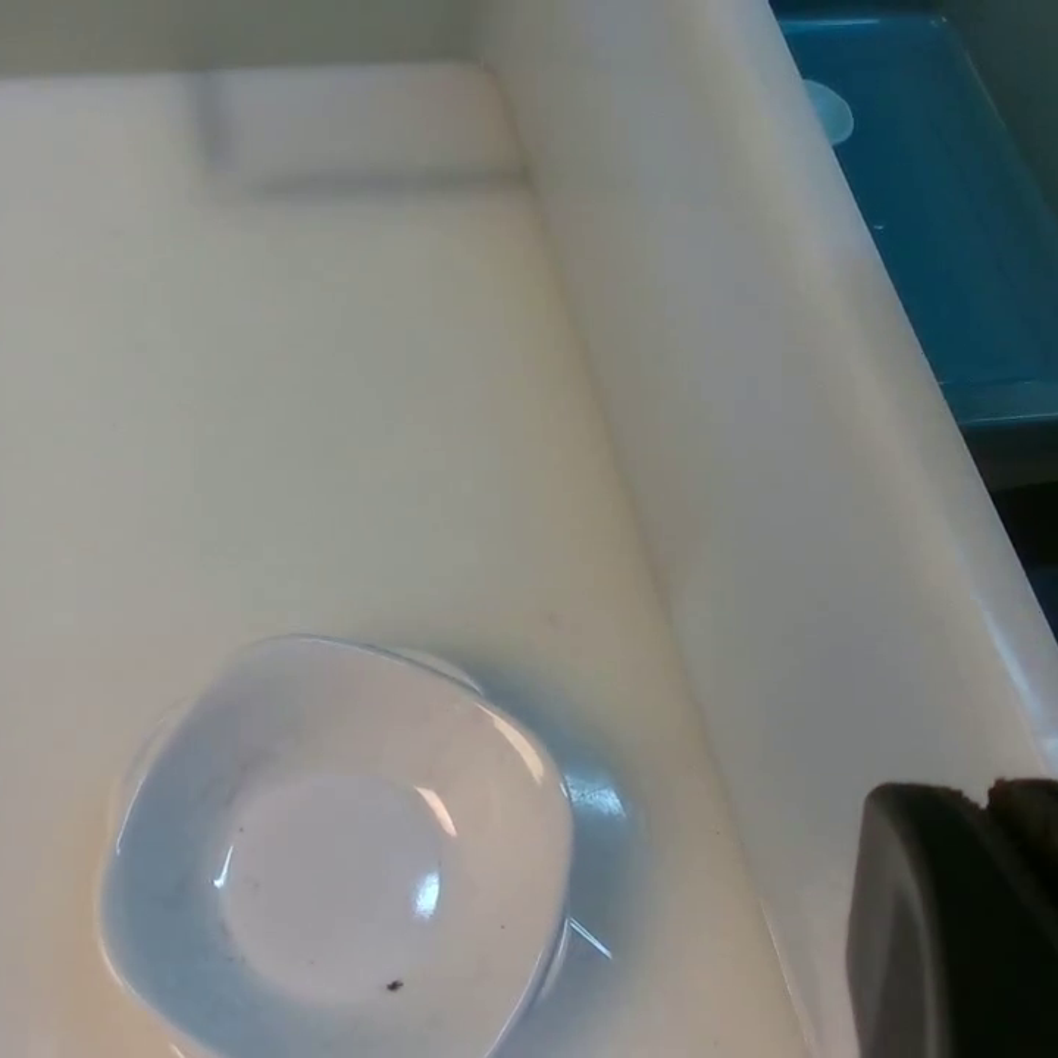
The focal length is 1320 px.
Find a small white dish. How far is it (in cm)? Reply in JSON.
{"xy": [338, 869], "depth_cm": 40.9}
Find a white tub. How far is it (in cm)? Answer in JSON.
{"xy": [149, 354], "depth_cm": 48.3}
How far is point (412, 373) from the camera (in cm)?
49.9
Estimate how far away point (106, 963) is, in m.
0.36
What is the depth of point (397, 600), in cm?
45.5
